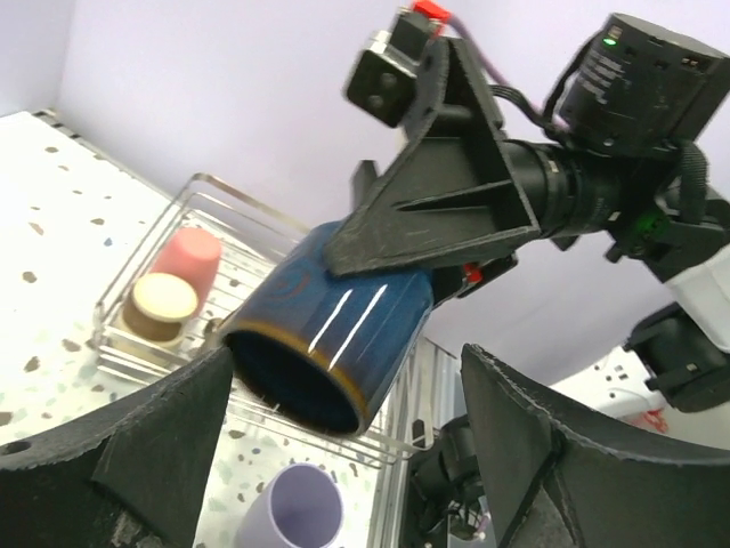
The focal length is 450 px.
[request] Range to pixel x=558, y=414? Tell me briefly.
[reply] Pixel x=558, y=414 sits 3.4 inches from the camera.
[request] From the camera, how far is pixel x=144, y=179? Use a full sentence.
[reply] Relative to the camera, pixel x=144, y=179 sits at a depth of 28.6 inches.
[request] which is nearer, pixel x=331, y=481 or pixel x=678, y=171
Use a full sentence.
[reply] Comparing how far pixel x=331, y=481 and pixel x=678, y=171 are from the camera, the nearer is pixel x=678, y=171.
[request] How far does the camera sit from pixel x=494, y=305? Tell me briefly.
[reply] By my estimate, pixel x=494, y=305 is 31.4 inches from the camera.
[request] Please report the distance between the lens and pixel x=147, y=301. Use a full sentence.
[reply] Seen from the camera, pixel x=147, y=301 lies at a depth of 17.4 inches.
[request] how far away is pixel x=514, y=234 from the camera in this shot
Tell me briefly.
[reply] The distance between the lens and pixel x=514, y=234 is 6.7 inches.
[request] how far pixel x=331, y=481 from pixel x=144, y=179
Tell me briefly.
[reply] The distance of pixel x=331, y=481 from pixel x=144, y=179 is about 22.5 inches.
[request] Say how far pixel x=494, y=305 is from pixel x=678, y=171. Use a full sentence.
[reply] A string stretched from pixel x=494, y=305 to pixel x=678, y=171 would measure 22.1 inches.
